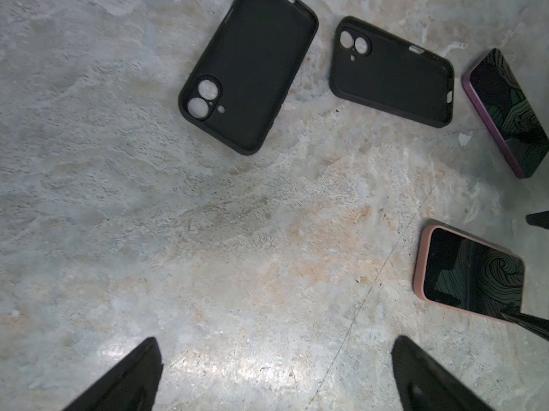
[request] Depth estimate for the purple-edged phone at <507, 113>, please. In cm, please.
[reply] 29.4 cm.
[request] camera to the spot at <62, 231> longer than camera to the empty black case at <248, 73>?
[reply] No.
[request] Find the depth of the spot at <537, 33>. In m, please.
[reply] 0.336 m.
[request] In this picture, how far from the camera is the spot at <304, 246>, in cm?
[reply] 21.8 cm.
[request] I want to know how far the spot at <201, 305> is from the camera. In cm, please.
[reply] 19.0 cm.
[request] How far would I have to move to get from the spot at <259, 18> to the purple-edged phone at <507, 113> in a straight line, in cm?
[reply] 31.2 cm.
